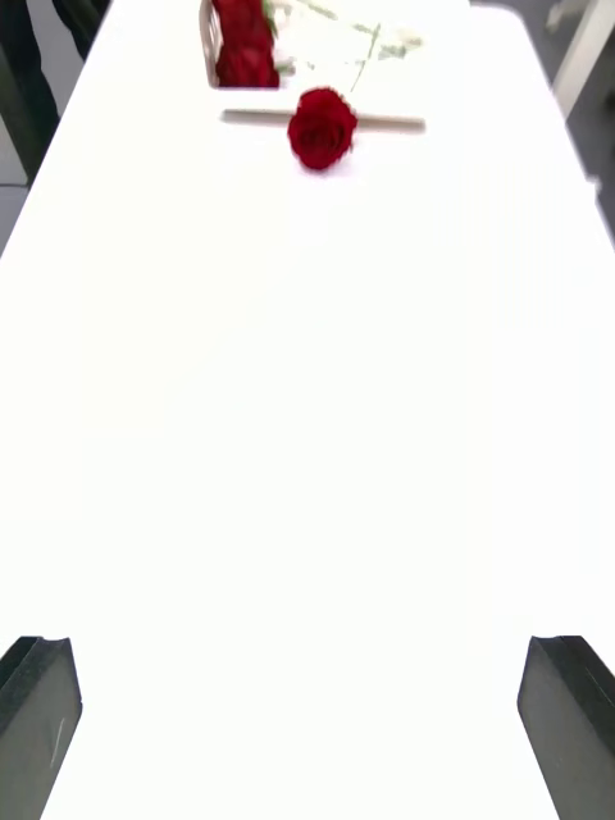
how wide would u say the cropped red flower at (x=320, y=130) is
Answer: 3 inches
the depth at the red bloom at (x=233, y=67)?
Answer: 27 inches
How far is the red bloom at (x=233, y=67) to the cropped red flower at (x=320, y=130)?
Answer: 7 inches
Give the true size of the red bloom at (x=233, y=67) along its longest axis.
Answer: 3 inches
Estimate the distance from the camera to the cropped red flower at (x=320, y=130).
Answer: 24 inches
